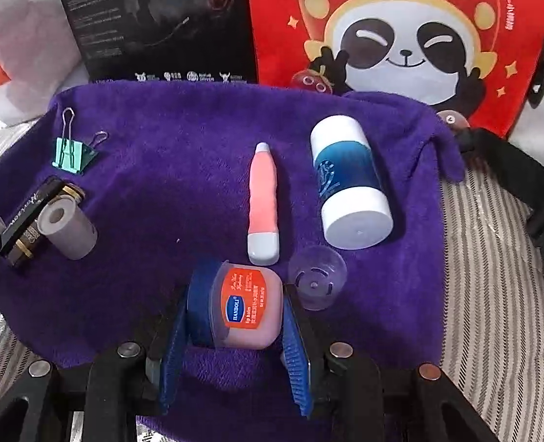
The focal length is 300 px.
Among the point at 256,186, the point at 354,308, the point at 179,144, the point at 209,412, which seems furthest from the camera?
the point at 179,144

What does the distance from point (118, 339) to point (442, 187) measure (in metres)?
0.23

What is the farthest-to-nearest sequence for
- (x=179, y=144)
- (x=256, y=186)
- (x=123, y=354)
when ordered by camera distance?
(x=179, y=144) → (x=256, y=186) → (x=123, y=354)

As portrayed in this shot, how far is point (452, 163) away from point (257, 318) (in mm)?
164

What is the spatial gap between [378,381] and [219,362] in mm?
82

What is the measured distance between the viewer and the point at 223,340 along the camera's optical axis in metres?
0.10

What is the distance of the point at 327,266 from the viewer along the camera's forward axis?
5.99 inches

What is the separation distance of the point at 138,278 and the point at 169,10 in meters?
0.22

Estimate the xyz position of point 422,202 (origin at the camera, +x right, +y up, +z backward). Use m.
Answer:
(0.081, 0.009, -0.145)

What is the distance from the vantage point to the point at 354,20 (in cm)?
16.5

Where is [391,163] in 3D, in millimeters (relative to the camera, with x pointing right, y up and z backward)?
(79, 37, -183)

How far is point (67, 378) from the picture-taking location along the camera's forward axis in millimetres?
61

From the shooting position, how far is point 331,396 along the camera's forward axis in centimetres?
6.7

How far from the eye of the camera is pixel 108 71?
26.8 centimetres

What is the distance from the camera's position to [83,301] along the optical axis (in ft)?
0.47

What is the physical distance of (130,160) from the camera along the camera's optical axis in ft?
0.69

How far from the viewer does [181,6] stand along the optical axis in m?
0.20

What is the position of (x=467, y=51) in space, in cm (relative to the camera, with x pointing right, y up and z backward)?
(14.3, 11.7, -15.4)

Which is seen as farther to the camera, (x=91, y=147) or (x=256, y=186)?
(x=91, y=147)

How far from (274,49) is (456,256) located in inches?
7.60

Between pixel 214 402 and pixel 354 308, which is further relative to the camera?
pixel 354 308

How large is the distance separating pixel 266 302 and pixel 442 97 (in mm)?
198

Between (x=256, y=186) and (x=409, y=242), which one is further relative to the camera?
(x=256, y=186)
